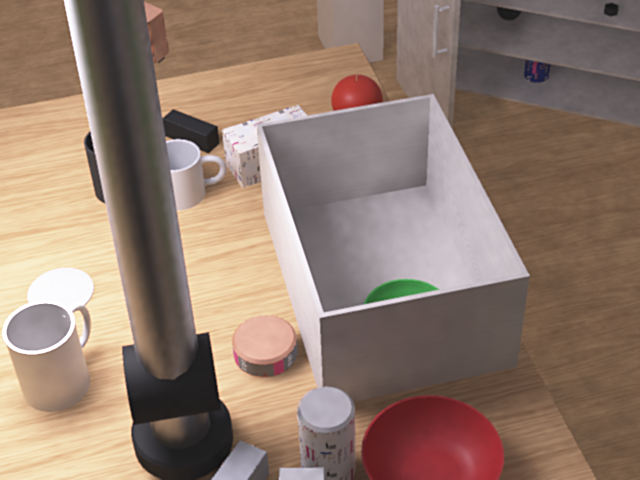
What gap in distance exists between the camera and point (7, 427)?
1.440 meters

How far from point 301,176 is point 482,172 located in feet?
3.854

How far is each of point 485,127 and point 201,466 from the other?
5.671 feet

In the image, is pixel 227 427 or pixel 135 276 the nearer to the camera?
pixel 135 276

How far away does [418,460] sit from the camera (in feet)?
4.528

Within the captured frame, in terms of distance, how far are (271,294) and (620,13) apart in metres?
1.532

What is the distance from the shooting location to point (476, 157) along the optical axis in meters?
2.811

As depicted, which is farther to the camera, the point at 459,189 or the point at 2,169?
the point at 2,169

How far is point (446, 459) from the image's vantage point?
138.0cm

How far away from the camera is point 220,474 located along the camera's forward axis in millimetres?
1324

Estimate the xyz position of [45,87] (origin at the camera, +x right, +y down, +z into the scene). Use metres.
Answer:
(-0.743, -0.413, 3.080)

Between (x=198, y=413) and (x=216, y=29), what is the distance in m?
2.108

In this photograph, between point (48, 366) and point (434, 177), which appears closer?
point (48, 366)

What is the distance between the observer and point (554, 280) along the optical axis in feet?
8.197

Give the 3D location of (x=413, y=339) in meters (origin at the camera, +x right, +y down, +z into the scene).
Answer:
(0.115, 0.122, 1.397)

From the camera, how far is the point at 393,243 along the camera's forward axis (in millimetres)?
1657

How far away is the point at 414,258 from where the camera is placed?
1.633 m

